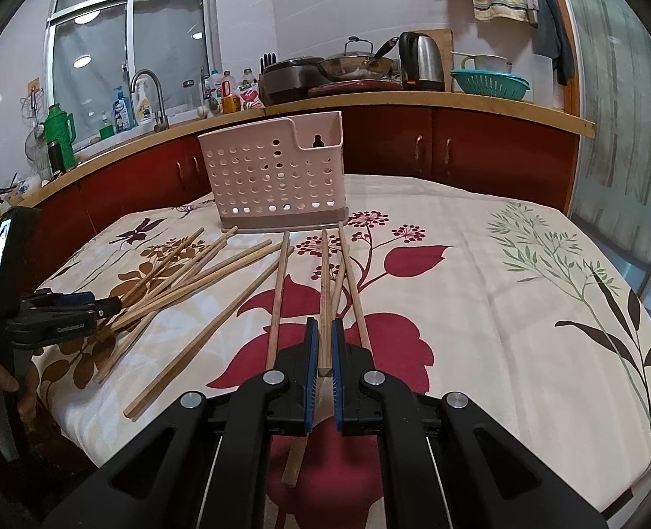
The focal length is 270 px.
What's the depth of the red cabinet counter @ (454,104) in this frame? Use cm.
The camera is 48.8 centimetres from the red cabinet counter @ (454,104).

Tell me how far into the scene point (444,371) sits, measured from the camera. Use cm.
About 15.5 centimetres.

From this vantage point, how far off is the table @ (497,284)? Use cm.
Maybe 21.6 centimetres.

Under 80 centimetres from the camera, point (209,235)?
Yes.

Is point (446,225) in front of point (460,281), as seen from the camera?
No.

